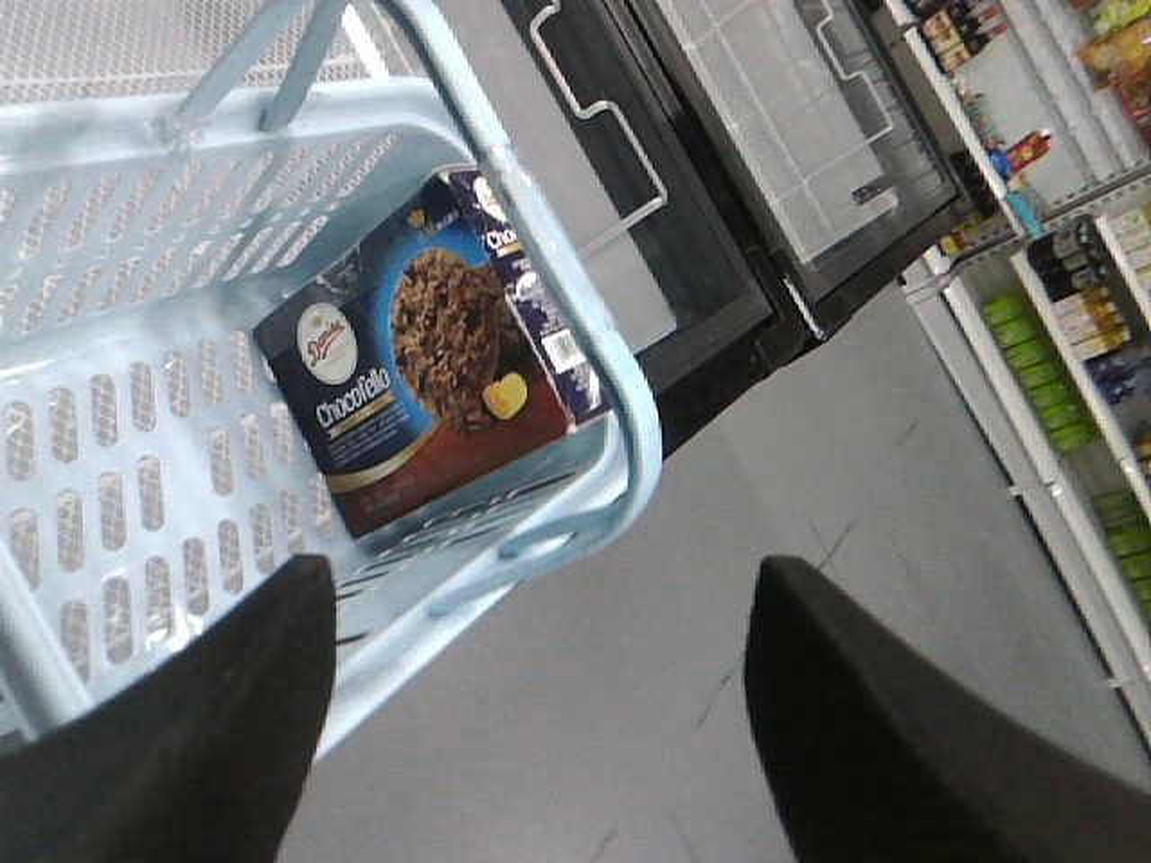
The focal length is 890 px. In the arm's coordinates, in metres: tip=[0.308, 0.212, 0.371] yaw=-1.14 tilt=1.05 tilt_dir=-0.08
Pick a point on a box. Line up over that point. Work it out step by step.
Box: at (428, 364)
Where the gripper would land: left of the image
Offset right in the image ≈ 0.110 m
Offset up in the image ≈ 0.168 m
Image right, in the arm's axes = (cos(yaw), sin(yaw)) = (cos(-1.14), sin(-1.14)) = (0.418, -0.909)
Image up, in the arm's axes = (-sin(yaw), cos(yaw)) = (0.909, 0.418)
Move = offset right × image right + offset up × image up = 0.110 × (0.418, -0.909) + 0.168 × (0.909, 0.418) = (0.199, -0.030) m
New position = tip + move = (0.308, 0.212) + (0.199, -0.030) = (0.507, 0.182) m
Length of the move = √(0.199² + (-0.030)²) = 0.201 m
Lined up before the move (within 0.02 m)? 0.201 ≥ 0.02, so no
